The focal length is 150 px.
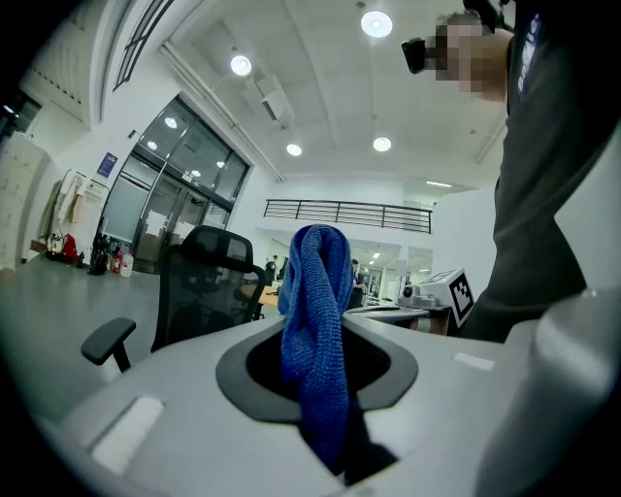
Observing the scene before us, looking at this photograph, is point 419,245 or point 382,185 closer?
point 419,245

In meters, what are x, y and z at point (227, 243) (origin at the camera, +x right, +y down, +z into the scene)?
(-0.401, -0.005, 0.634)

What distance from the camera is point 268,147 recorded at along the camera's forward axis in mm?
4750

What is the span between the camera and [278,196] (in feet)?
18.673

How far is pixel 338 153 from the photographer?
4794 mm

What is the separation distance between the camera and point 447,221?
280.0 centimetres

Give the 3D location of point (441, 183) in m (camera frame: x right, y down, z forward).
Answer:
(4.766, -2.228, 4.123)

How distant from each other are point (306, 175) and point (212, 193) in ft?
11.572

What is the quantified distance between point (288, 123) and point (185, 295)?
17.494 feet

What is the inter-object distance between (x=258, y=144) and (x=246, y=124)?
0.786 m

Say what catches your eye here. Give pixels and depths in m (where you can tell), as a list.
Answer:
- cloth [315, 319]
- chair [210, 282]: 0.573 m

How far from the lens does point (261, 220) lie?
18.125 feet

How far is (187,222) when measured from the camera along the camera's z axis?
3.245m

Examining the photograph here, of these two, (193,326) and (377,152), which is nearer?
(193,326)

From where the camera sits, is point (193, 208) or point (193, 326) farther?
point (193, 208)

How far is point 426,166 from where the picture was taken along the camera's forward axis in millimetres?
3975

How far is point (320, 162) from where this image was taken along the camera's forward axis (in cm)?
531.1

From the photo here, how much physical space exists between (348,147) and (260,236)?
4.703 m
